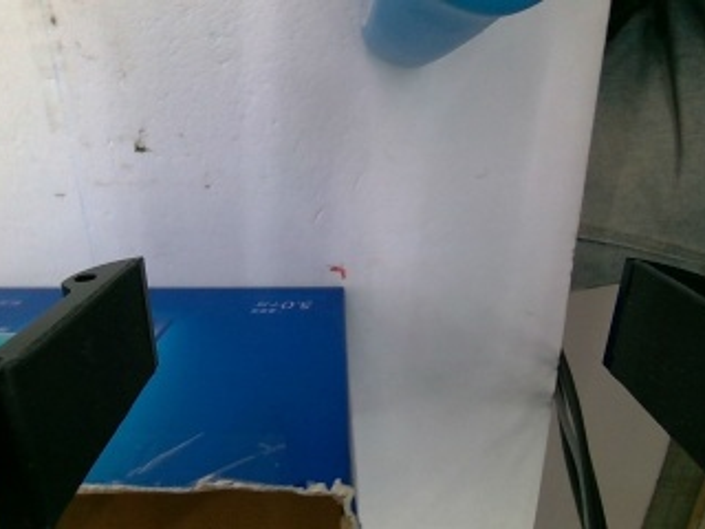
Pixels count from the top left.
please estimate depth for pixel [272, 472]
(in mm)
About 152 mm from the camera.
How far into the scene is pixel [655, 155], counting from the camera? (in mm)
Roughly 343 mm from the viewpoint.
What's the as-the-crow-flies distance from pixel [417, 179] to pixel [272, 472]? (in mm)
About 182 mm apart.
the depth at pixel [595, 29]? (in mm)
About 255 mm.
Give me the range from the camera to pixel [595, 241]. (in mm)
Looks like 358 mm.
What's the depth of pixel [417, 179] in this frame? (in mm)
It's 278 mm away.
